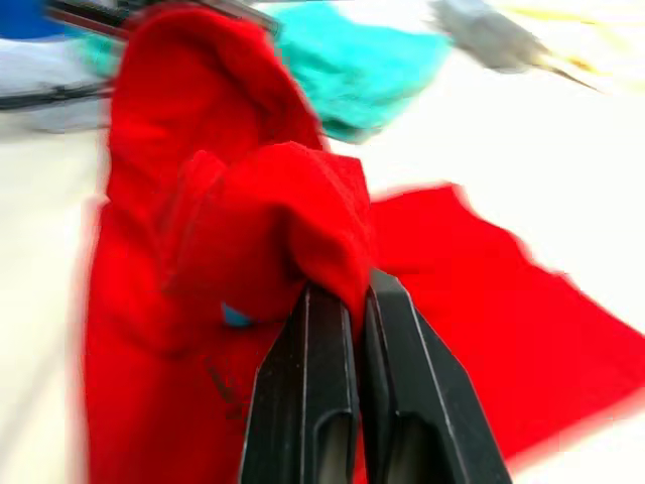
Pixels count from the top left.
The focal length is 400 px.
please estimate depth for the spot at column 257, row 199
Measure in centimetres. 7.5 centimetres
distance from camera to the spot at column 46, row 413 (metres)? 0.159 metres
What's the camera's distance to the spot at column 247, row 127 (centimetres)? 14.8 centimetres
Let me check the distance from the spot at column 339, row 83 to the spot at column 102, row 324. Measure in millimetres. 295 millimetres
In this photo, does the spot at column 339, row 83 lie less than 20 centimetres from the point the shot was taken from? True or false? false
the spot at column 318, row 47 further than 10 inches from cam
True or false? true
